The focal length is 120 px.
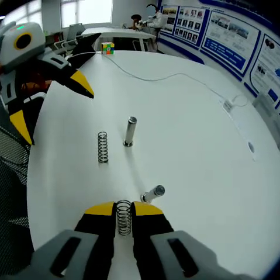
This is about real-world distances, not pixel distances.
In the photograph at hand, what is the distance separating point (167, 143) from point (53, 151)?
205 millimetres

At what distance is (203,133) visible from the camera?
0.866ft

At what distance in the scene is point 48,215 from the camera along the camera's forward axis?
0.377 ft

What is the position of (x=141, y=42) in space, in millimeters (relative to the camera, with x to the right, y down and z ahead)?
(88, -1579, 1522)

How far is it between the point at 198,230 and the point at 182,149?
0.151 m

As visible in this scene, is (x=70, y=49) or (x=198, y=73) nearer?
(x=198, y=73)

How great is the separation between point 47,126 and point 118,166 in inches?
6.64

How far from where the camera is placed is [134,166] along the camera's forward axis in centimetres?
18.8

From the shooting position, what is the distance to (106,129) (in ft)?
0.717

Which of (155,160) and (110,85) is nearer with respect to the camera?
(155,160)

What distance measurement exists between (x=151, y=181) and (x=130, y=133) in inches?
3.12

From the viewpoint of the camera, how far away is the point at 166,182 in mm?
182

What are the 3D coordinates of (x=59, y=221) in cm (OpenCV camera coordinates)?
(-10.7, 11.4, 11.5)

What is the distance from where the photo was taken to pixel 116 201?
0.499ft

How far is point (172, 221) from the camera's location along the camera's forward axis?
14.8 centimetres

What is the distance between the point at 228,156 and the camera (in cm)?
24.2

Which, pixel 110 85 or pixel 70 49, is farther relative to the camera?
pixel 70 49

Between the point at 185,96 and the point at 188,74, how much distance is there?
23.0 cm

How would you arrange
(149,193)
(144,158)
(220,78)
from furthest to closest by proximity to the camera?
(220,78)
(144,158)
(149,193)

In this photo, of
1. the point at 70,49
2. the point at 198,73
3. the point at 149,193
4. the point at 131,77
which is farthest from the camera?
the point at 70,49

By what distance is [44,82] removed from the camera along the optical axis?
6.38 inches

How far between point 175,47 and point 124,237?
3876 mm

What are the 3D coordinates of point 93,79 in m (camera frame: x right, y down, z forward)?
(-0.133, -0.185, 0.319)
